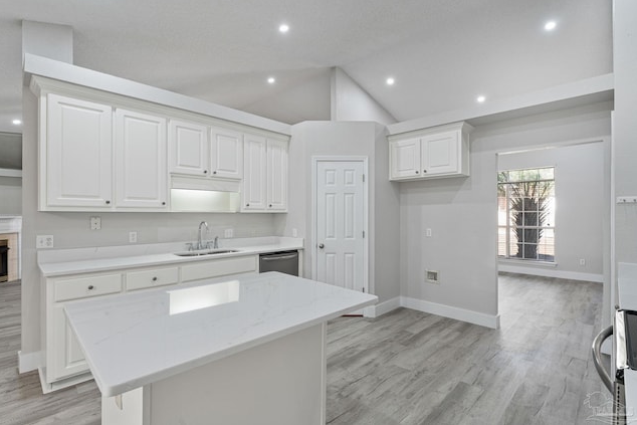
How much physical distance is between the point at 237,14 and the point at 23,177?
2.38m

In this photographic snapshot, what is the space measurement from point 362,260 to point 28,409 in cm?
336

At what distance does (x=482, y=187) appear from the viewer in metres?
3.87

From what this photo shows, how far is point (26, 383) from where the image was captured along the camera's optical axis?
2.48 metres

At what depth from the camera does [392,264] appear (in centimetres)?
446

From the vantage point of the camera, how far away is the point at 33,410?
7.07ft

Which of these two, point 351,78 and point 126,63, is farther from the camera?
point 351,78

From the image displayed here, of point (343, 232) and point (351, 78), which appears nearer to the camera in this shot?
point (343, 232)

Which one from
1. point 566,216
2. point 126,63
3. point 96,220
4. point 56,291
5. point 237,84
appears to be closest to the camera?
point 56,291

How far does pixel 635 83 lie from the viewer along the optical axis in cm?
235

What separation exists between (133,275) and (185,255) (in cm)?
72

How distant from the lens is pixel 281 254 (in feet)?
12.9

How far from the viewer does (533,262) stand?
6851 millimetres

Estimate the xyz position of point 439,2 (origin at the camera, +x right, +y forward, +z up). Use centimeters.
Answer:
(127, 323, 219)

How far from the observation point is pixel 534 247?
273 inches

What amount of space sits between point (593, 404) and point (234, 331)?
9.03 ft

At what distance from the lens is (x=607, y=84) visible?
9.27 ft

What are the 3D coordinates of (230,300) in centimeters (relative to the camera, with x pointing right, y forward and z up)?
(-44, 154, -44)

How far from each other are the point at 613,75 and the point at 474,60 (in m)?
1.95

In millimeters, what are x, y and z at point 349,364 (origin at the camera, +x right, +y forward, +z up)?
(278, 2809, -1374)

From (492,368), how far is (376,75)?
4.38 meters

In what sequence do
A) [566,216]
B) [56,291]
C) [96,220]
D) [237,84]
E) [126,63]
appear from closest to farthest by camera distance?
[56,291]
[96,220]
[126,63]
[237,84]
[566,216]

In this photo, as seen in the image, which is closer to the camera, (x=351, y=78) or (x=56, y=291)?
(x=56, y=291)
